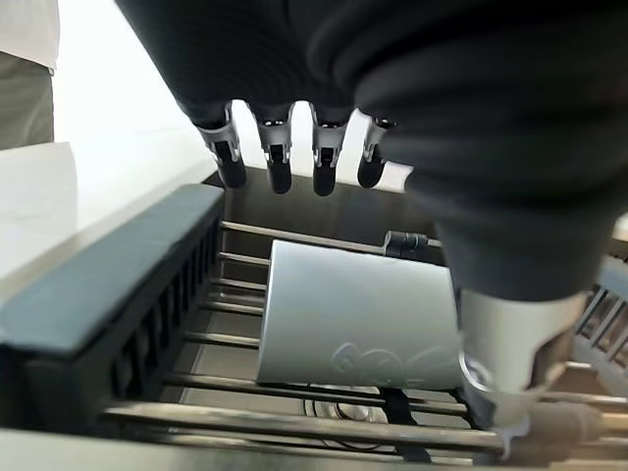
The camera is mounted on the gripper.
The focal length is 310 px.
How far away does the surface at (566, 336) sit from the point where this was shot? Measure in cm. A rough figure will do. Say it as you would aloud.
Eight centimetres
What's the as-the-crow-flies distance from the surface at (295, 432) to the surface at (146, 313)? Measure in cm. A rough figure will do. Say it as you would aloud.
Six centimetres
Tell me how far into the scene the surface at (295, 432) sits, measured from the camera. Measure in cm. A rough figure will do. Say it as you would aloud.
Ten centimetres
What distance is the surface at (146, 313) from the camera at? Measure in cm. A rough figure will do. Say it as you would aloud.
Eleven centimetres
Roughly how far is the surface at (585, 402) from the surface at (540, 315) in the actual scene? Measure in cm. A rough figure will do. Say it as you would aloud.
Eleven centimetres
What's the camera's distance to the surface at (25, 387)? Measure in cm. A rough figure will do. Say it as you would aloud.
Seven centimetres
